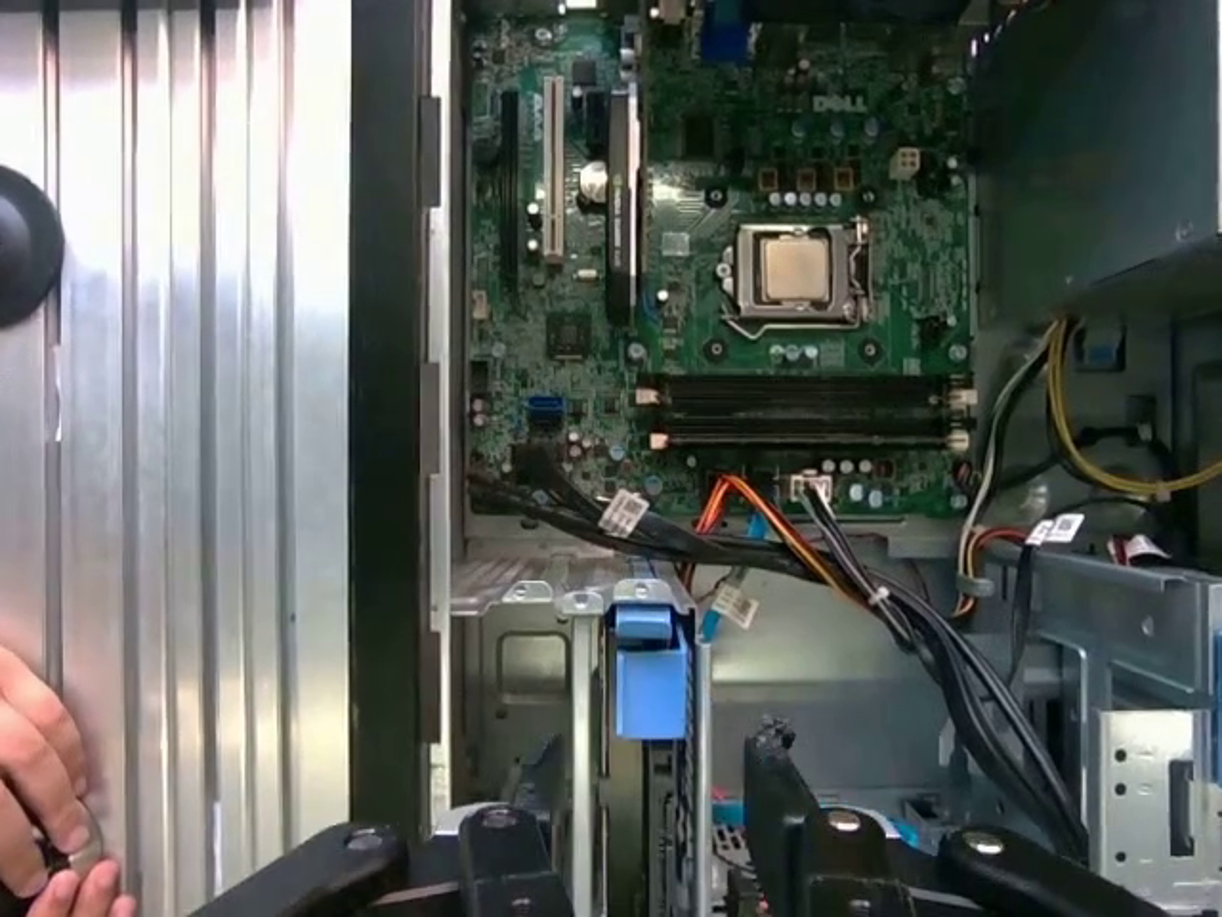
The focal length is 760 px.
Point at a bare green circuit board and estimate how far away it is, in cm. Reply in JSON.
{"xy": [783, 134], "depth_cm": 36.9}
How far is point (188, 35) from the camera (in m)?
0.383
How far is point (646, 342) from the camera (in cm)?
36.7
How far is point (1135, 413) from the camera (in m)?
0.380
